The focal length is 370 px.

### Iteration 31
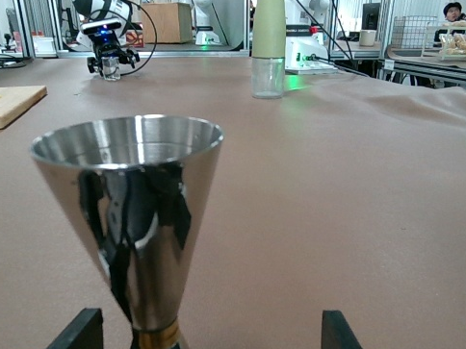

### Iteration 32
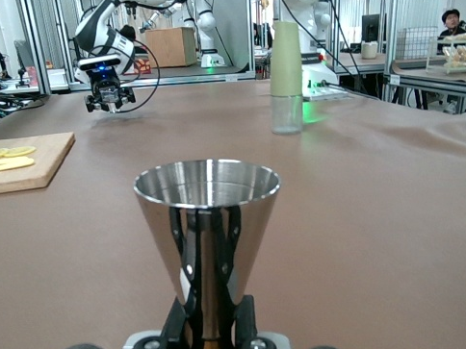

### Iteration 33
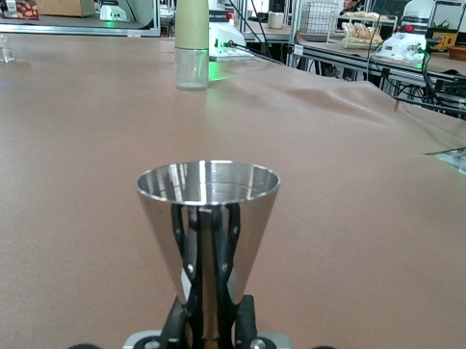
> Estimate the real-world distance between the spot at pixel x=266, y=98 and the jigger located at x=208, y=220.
approx 68.2 centimetres
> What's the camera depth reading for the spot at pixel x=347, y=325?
Depth: 22.1 centimetres.
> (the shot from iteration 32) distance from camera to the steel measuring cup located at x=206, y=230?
Estimated at 10.6 centimetres.
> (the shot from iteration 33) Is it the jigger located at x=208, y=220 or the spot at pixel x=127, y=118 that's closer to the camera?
It looks like the jigger located at x=208, y=220 is nearer.
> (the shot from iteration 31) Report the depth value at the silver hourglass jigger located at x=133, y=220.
About 9.0 centimetres from the camera.
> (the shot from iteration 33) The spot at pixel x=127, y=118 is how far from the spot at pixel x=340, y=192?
Roughly 35.1 centimetres in a straight line.
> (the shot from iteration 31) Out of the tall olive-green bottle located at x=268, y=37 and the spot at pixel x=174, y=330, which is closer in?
Pretty sure it's the spot at pixel x=174, y=330.
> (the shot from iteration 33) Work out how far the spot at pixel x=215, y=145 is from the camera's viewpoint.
49.4 centimetres, roughly.
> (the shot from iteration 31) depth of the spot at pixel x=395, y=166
41.5 centimetres or so.
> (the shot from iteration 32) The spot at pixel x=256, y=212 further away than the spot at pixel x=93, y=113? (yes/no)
no
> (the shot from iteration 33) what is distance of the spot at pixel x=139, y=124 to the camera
It's about 55.7 centimetres away.
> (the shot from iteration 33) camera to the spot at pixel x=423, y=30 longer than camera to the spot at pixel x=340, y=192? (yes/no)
yes
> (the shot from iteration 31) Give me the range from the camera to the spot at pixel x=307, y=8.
Estimated at 121.5 centimetres.
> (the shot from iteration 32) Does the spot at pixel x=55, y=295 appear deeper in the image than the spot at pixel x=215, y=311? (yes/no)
yes
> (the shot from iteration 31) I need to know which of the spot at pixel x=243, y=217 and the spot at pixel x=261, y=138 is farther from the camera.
The spot at pixel x=261, y=138 is further.
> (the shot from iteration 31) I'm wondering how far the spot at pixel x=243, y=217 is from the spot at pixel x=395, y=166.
approx 21.3 centimetres
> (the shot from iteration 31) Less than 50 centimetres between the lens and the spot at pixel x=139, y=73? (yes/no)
no
